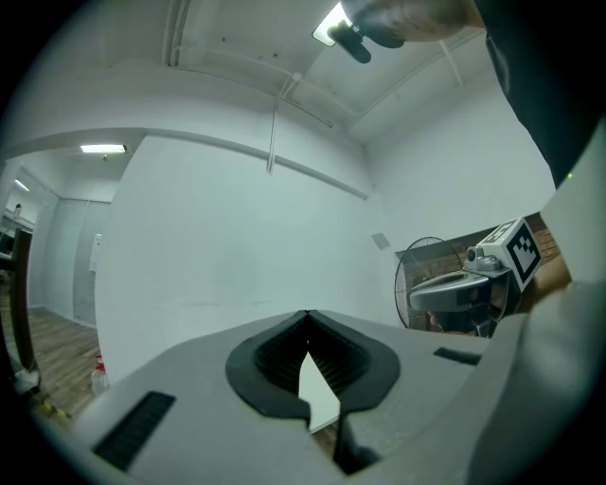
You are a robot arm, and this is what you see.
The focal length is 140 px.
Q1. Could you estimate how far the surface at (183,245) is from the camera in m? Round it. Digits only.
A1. 0.7

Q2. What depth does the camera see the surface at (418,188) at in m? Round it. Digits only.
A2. 1.3

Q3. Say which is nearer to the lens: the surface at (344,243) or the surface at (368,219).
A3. surface at (344,243)

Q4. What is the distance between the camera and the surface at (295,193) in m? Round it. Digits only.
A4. 1.2

